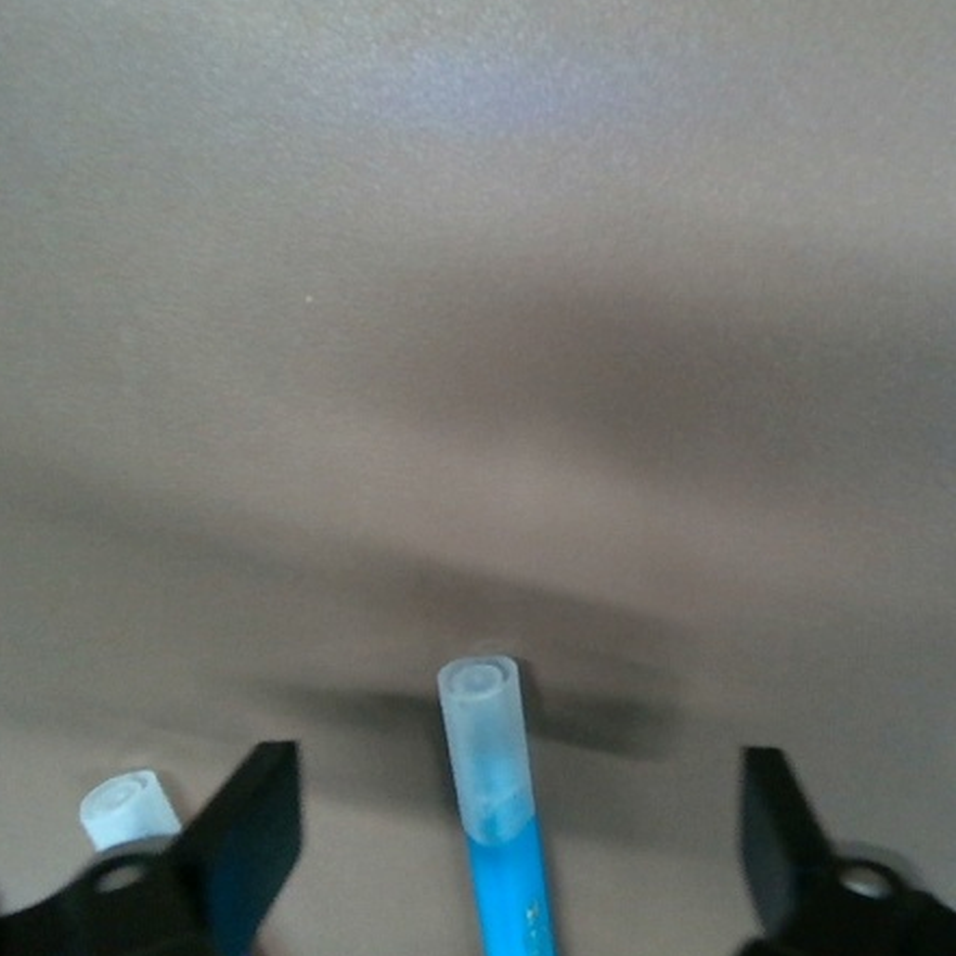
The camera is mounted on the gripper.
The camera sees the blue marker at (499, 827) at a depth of 17 centimetres.
